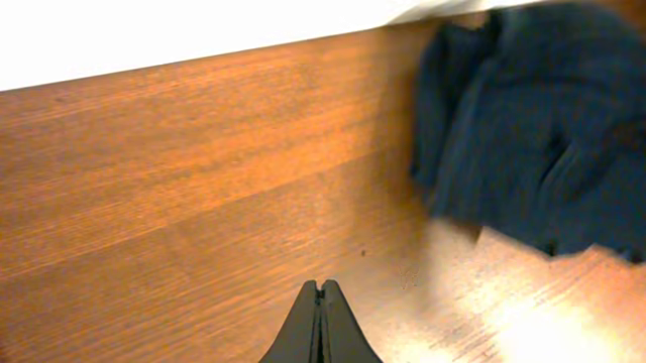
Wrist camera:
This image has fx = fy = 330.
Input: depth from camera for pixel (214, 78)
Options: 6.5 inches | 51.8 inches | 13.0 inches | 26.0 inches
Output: 13.0 inches
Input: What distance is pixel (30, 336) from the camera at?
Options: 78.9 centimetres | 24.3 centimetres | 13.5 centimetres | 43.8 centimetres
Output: 24.3 centimetres
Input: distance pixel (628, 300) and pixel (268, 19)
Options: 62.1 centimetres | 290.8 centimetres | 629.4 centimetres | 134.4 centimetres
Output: 62.1 centimetres
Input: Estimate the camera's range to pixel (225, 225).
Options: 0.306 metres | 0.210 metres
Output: 0.306 metres
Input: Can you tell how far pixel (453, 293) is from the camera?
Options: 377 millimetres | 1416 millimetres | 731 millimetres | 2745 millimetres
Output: 377 millimetres
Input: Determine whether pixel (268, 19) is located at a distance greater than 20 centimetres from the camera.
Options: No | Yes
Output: Yes
